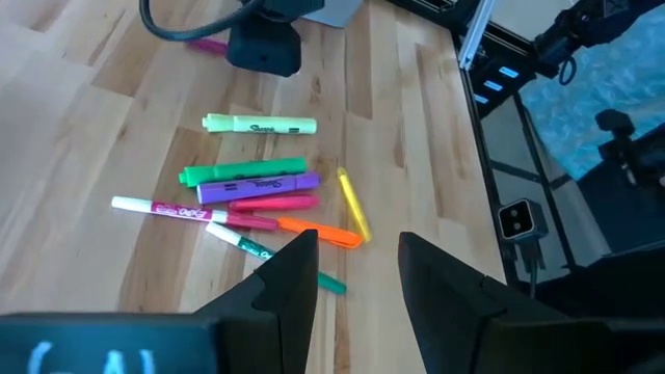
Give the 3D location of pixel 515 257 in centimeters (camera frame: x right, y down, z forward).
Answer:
(22.8, 8.4, 42.1)

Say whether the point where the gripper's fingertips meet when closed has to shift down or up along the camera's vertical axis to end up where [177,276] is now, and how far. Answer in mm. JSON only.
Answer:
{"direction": "down", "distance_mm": 50}

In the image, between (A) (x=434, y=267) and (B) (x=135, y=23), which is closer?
(A) (x=434, y=267)

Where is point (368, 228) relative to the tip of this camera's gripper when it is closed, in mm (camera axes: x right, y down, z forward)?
(25, 21, 247)

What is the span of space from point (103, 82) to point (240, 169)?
0.156 m

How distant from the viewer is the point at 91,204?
0.266 m

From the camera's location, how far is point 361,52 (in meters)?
0.507

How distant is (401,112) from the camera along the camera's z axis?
0.481 m

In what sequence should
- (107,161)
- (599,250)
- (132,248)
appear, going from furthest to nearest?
(599,250), (107,161), (132,248)

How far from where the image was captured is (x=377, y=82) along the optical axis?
49.0cm

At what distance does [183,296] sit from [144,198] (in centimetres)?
9.0

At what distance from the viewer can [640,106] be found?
1841mm

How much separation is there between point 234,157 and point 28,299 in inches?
7.40

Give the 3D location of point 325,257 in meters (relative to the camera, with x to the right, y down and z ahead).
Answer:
(-0.009, 0.065, 0.328)

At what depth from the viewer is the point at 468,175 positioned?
0.476 metres

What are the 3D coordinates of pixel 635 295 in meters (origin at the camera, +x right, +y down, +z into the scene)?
(1.427, 0.501, 1.582)

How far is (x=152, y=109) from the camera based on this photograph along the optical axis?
0.325m

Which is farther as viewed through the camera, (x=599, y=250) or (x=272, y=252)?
(x=599, y=250)

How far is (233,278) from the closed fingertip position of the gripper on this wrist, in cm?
20.7

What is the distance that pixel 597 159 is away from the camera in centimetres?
202.5

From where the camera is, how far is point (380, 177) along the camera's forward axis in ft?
1.331

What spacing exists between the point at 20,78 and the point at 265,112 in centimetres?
21.4

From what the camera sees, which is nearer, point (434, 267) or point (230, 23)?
point (434, 267)

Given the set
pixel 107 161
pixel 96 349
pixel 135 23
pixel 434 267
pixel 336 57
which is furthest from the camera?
pixel 336 57

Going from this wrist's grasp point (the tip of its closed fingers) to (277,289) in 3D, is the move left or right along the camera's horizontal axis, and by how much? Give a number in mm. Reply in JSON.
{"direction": "left", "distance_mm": 21}

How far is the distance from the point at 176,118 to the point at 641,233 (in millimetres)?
2419

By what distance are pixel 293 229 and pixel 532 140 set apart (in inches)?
99.77
